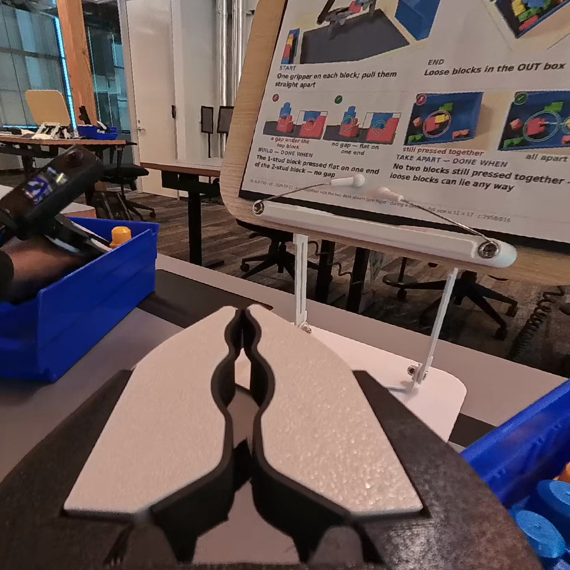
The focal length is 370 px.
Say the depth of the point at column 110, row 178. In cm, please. About 384.6 centimetres from the camera.
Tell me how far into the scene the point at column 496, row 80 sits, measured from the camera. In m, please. Close to 0.290 metres.
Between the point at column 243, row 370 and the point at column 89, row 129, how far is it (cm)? Roughly 351.8 centimetres in a straight line.
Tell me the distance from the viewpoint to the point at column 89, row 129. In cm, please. 319.2 centimetres.
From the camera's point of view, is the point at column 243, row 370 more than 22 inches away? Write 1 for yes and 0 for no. 0
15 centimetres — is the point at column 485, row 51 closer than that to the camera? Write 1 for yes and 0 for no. 0
